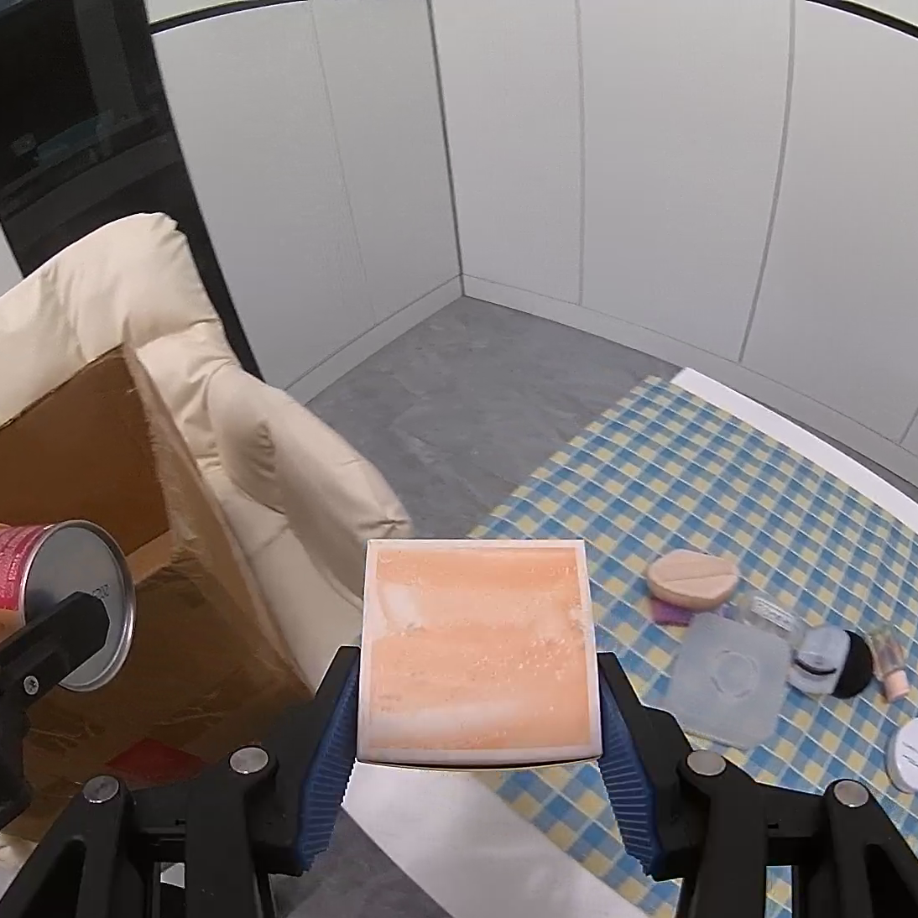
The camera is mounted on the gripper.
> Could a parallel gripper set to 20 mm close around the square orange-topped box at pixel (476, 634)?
No
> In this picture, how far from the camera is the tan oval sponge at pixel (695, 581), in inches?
13 in, roughly.
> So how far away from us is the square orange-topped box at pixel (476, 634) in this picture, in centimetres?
Close to 11 cm.
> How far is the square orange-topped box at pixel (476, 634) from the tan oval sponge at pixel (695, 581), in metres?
roughly 0.28 m
